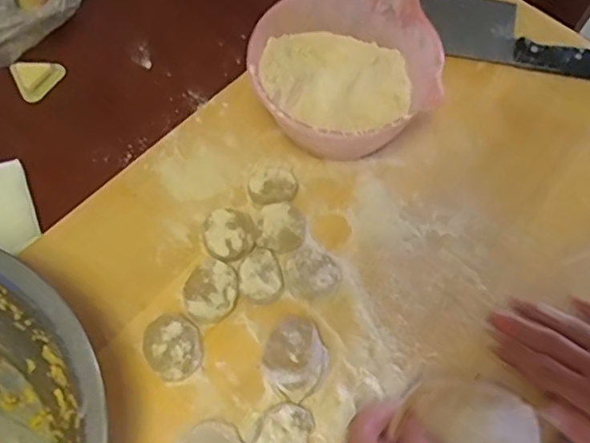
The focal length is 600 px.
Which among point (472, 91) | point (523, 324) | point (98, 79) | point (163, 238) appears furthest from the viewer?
point (98, 79)

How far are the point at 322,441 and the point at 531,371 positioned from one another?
15.8 cm

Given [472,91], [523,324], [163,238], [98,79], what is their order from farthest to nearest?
[98,79] → [472,91] → [163,238] → [523,324]

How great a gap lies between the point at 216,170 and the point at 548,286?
0.964 feet

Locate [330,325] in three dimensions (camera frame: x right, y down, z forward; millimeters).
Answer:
(28, 81, 469)

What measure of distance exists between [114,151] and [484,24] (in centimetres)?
38.7

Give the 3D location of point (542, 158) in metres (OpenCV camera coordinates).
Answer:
(0.221, -0.056, 0.539)

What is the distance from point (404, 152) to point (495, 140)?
8.5cm

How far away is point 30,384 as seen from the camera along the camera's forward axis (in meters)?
0.45

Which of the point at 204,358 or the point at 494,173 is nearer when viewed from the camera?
the point at 204,358

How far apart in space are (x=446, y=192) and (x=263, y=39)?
203 millimetres

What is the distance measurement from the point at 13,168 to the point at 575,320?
510 millimetres

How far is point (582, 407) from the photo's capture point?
40.8 centimetres

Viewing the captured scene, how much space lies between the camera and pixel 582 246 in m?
0.51

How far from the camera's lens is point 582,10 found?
757mm

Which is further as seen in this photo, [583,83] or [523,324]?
[583,83]

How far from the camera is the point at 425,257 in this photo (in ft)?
1.63

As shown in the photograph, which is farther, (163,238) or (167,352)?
(163,238)

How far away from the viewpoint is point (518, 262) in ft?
1.62

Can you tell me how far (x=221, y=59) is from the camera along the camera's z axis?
636mm

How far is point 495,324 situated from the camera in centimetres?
46.0

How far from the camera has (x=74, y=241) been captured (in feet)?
1.67

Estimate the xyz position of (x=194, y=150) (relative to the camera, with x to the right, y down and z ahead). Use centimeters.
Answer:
(-9.0, -6.4, 54.2)
